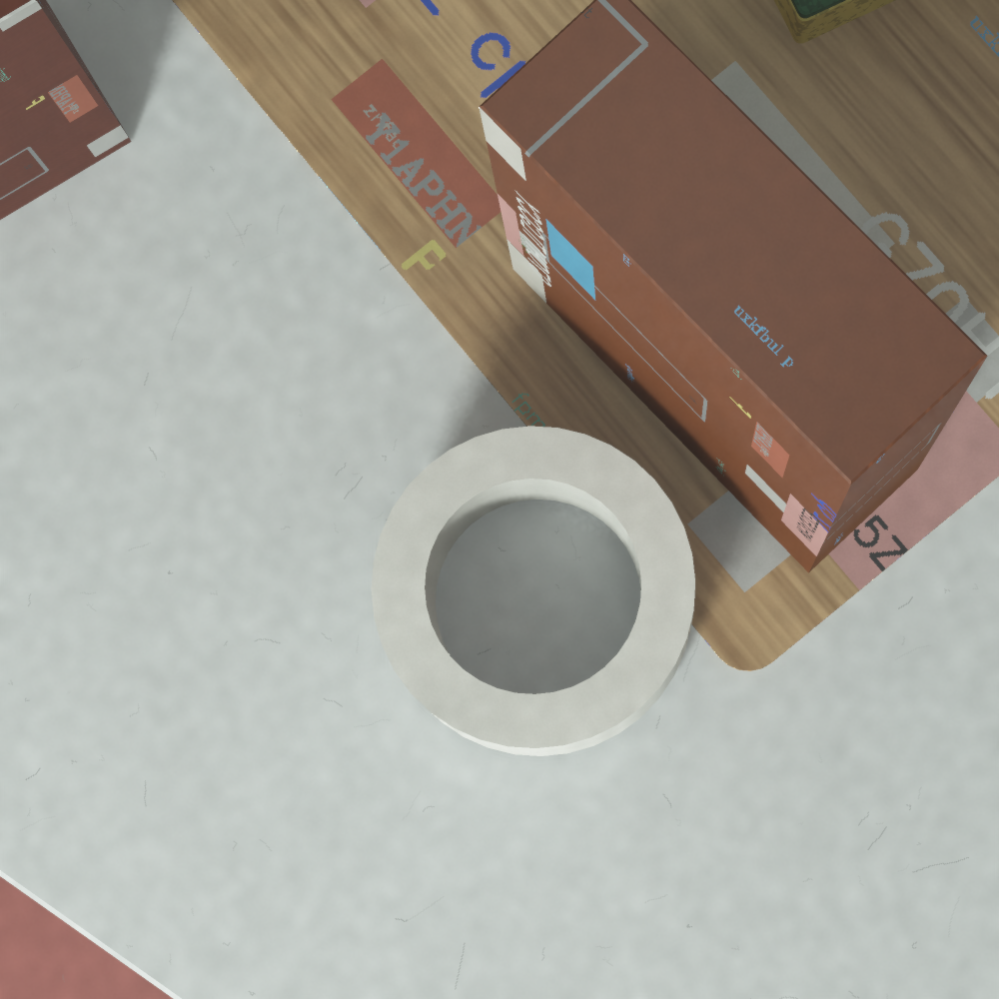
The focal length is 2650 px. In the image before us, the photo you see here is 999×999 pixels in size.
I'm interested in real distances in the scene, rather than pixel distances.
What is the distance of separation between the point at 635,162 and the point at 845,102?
23.5 cm

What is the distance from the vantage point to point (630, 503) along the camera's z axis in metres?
0.929

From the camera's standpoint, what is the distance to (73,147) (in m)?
0.984

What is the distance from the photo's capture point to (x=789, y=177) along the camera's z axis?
782 mm

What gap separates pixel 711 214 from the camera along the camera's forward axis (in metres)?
0.782

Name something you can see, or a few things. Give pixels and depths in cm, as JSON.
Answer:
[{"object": "box", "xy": [719, 279], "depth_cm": 77.9}]

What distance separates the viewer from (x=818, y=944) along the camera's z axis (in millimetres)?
952

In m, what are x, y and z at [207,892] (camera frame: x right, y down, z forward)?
(-0.107, 0.144, 0.967)

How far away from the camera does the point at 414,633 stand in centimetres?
92.7

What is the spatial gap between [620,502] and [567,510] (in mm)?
54

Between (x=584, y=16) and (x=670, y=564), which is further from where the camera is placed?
(x=670, y=564)

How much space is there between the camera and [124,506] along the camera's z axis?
3.249 feet

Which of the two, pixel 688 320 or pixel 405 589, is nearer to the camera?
pixel 688 320

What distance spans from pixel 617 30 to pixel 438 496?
0.206 m

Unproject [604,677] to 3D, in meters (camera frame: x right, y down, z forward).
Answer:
(0.037, 0.062, 0.921)

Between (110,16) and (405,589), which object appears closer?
(405,589)

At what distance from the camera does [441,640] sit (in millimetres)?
947

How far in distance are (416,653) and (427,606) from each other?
17 mm
